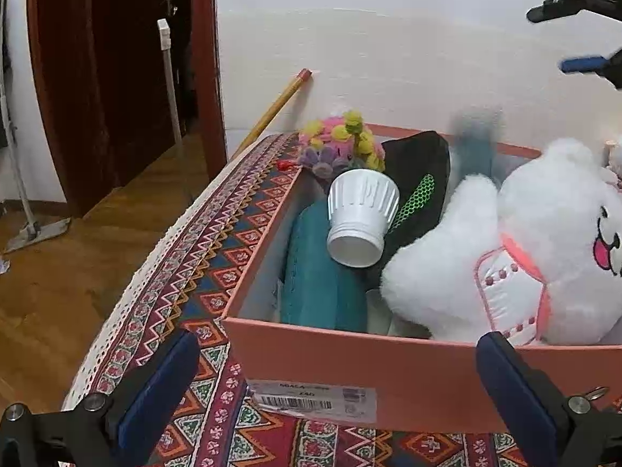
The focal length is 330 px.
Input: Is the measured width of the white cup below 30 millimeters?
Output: No
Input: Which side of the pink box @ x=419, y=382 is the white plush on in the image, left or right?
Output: Right
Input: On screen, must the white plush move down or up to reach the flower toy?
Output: Up
